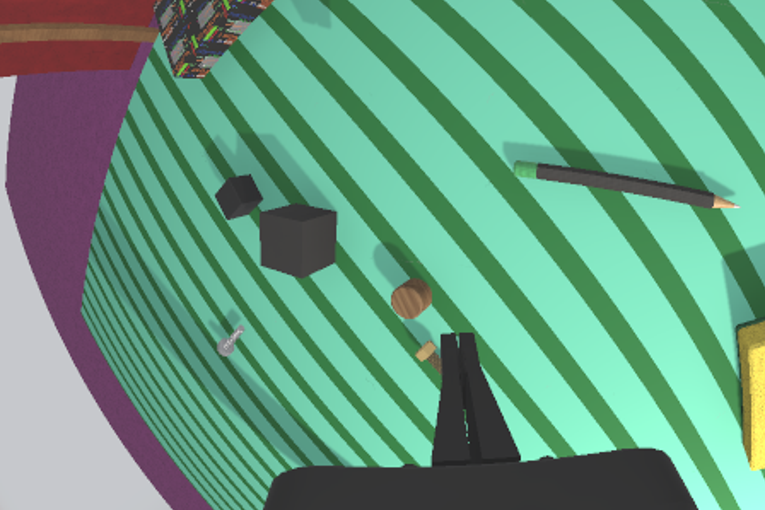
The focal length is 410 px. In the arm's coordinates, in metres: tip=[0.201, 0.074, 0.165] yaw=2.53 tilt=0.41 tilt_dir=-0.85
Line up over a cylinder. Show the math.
Cylinder: pixel (412, 299)
Where the gripper would land: (512, 274)
Gap right in the picture ~ -0.066 m
Gap up in the picture ~ -0.018 m
Picture right, in the arm's axes = (cos(yaw), sin(yaw)) = (cos(2.53), sin(2.53)) = (-0.819, 0.574)
Picture up, in the arm's axes = (-sin(yaw), cos(yaw)) = (-0.574, -0.819)
Move = gap right * picture right + gap up * picture up = -0.066 * (-0.819, 0.574) + (-0.018) * (-0.574, -0.819) = (0.064, -0.023) m
Goal = tip + move = (0.201, 0.074) + (0.064, -0.023) = (0.265, 0.051) m
Length of the move = sqrt(0.064**2 + (-0.023)**2) = 0.068 m
Lined up already (within 0.02 m)? 0.068 >= 0.02, so no
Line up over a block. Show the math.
Block: pixel (297, 239)
Where the gripper would land: (512, 274)
Gap right in the picture ~ -0.145 m
Gap up in the picture ~ 0.025 m
Picture right, in the arm's axes = (cos(yaw), sin(yaw)) = (cos(2.53), sin(2.53)) = (-0.819, 0.574)
Picture up, in the arm's axes = (-sin(yaw), cos(yaw)) = (-0.574, -0.819)
Move = gap right * picture right + gap up * picture up = -0.145 * (-0.819, 0.574) + 0.025 * (-0.574, -0.819) = (0.104, -0.104) m
Goal = tip + move = (0.201, 0.074) + (0.104, -0.104) = (0.305, -0.030) m
Length of the move = sqrt(0.104**2 + (-0.104)**2) = 0.147 m
Lined up already (within 0.02 m)? 0.147 >= 0.02, so no
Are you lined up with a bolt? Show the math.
Bolt: pixel (429, 355)
Where the gripper would land: (512, 274)
Gap right in the picture ~ -0.058 m
Gap up in the picture ~ -0.067 m
Picture right, in the arm's axes = (cos(yaw), sin(yaw)) = (cos(2.53), sin(2.53)) = (-0.819, 0.574)
Picture up, in the arm's axes = (-sin(yaw), cos(yaw)) = (-0.574, -0.819)
Move = gap right * picture right + gap up * picture up = -0.058 * (-0.819, 0.574) + (-0.067) * (-0.574, -0.819) = (0.086, 0.022) m
Goal = tip + move = (0.201, 0.074) + (0.086, 0.022) = (0.287, 0.096) m
Length of the move = sqrt(0.086**2 + 0.022**2) = 0.089 m
Lined up (within 0.02 m)? 0.089 >= 0.02, so no
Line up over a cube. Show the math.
Cube: pixel (238, 197)
Where the gripper would land: (512, 274)
Gap right in the picture ~ -0.225 m
Gap up in the picture ~ 0.056 m
Picture right, in the arm's axes = (cos(yaw), sin(yaw)) = (cos(2.53), sin(2.53)) = (-0.819, 0.574)
Picture up, in the arm's axes = (-sin(yaw), cos(yaw)) = (-0.574, -0.819)
Move = gap right * picture right + gap up * picture up = -0.225 * (-0.819, 0.574) + 0.056 * (-0.574, -0.819) = (0.152, -0.175) m
Goal = tip + move = (0.201, 0.074) + (0.152, -0.175) = (0.353, -0.101) m
Length of the move = sqrt(0.152**2 + (-0.175)**2) = 0.232 m
Lined up already (within 0.02 m)? 0.232 >= 0.02, so no
